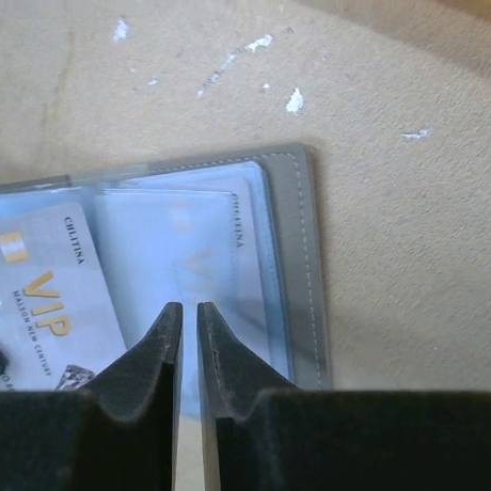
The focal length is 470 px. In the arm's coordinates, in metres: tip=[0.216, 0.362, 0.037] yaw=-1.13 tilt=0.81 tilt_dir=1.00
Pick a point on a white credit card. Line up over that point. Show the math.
White credit card: pixel (20, 267)
Where the gripper would land: (225, 289)
Error right in the picture ≈ -0.067 m
Error up in the picture ≈ 0.008 m
Picture right, in the arm's axes = (cos(yaw), sin(yaw)) = (cos(-1.13), sin(-1.13)) = (0.427, -0.904)
Picture up, in the arm's axes = (-sin(yaw), cos(yaw)) = (0.904, 0.427)
Move = error right × picture right + error up × picture up = -0.067 × (0.427, -0.904) + 0.008 × (0.904, 0.427) = (-0.021, 0.064) m
New position = tip + move = (0.216, 0.362) + (-0.021, 0.064) = (0.195, 0.426) m
Distance to move = √((-0.021)² + 0.064²) = 0.067 m
Already lined up (within 0.02 m)? 0.067 ≥ 0.02, so no
